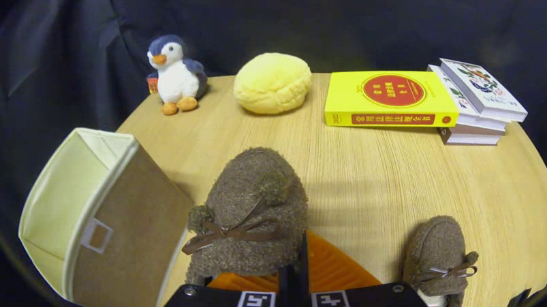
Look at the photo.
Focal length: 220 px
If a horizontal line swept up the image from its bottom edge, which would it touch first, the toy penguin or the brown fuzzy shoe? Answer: The brown fuzzy shoe
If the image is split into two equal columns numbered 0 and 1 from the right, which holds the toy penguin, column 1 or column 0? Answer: Column 1
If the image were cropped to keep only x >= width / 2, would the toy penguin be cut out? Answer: Yes
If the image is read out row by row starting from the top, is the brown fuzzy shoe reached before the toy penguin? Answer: No
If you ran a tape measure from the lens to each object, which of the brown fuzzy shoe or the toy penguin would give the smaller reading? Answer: The brown fuzzy shoe
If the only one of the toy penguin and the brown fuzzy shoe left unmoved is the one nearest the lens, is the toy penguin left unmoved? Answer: No
